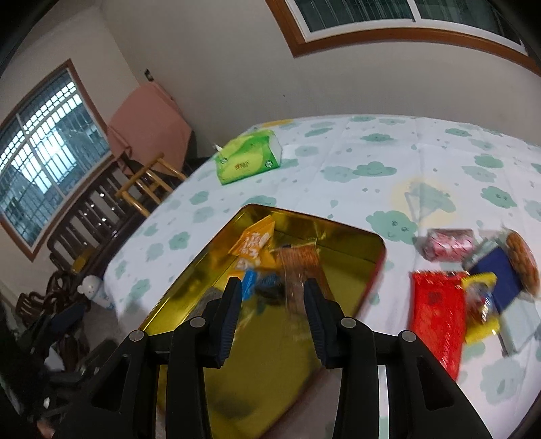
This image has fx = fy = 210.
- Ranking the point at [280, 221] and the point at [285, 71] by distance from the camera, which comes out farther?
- the point at [285, 71]
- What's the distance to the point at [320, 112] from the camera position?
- 1167 millimetres
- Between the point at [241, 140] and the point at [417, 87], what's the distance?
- 990 millimetres
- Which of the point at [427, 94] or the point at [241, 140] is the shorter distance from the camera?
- the point at [241, 140]
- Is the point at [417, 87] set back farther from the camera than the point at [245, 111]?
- no
